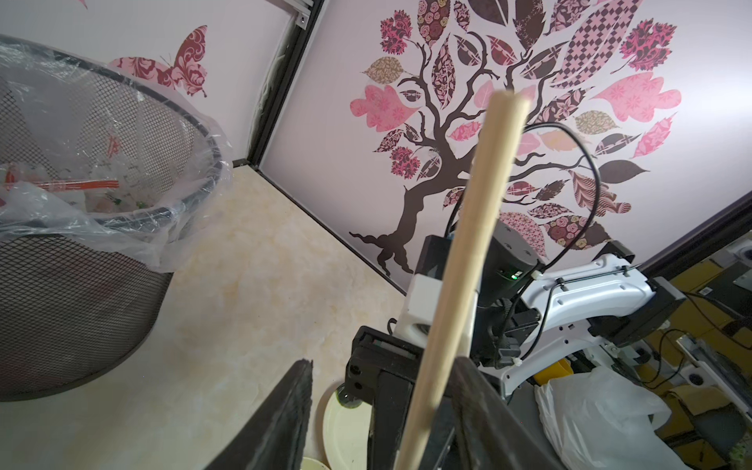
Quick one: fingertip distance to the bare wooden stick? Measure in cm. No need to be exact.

4 cm

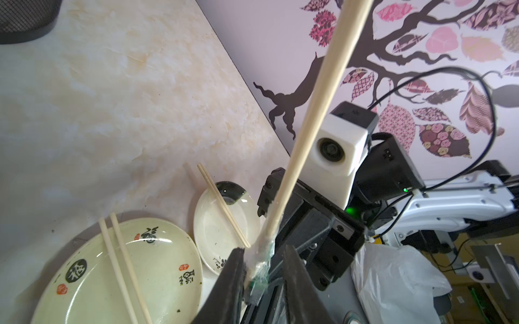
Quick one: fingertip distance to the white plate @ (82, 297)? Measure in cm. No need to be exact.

20 cm

